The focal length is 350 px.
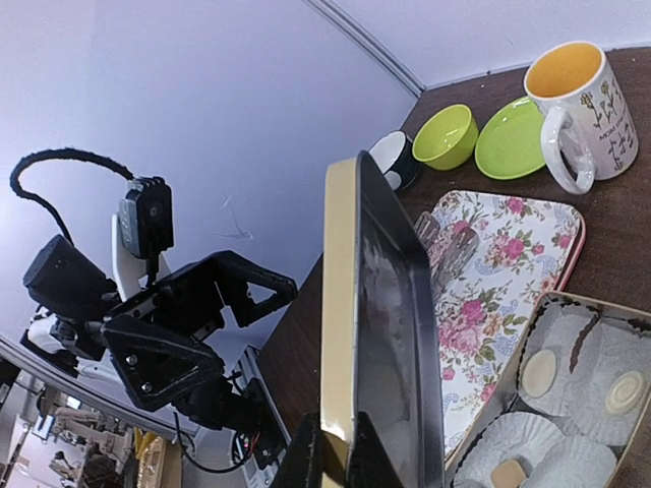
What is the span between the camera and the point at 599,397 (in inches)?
7.42

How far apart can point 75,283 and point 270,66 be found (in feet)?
1.924

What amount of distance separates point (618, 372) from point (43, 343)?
678 mm

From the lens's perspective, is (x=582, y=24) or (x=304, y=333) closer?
(x=582, y=24)

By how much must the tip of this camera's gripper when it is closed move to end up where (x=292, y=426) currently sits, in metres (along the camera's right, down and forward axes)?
(-0.059, 0.223, 0.375)

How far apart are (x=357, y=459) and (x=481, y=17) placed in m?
0.640

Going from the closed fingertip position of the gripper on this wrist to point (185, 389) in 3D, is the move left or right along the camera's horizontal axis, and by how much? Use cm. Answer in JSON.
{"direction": "left", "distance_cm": 8.8}

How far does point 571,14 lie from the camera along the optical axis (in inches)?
13.37

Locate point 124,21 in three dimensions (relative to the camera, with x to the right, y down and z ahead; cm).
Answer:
(-41.4, -44.2, 50.9)

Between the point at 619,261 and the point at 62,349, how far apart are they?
2.340ft

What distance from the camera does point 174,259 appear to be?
64.0 cm

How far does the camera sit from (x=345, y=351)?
0.080 meters

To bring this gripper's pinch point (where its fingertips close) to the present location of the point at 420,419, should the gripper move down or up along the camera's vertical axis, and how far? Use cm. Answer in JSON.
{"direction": "down", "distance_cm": 2.8}

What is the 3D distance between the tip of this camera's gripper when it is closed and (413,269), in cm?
10.4

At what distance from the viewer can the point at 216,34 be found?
0.593 m

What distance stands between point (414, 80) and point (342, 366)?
2.700 ft

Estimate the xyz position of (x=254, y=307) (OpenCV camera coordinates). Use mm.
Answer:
(-62, 54, 276)

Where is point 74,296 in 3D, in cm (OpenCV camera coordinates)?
(-21.1, 4.5, 22.9)

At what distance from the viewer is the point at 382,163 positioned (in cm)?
55.1

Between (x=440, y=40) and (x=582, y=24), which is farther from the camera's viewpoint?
(x=440, y=40)

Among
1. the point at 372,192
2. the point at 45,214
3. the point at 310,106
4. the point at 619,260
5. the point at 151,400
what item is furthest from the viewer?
the point at 310,106

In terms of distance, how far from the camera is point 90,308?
24.1 cm

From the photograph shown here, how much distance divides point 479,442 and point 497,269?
0.179 metres

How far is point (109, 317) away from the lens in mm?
190

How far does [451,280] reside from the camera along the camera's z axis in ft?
1.253

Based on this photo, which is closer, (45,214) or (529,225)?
(529,225)

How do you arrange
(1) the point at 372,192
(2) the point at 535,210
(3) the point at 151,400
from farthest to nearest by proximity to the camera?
(2) the point at 535,210 > (3) the point at 151,400 > (1) the point at 372,192
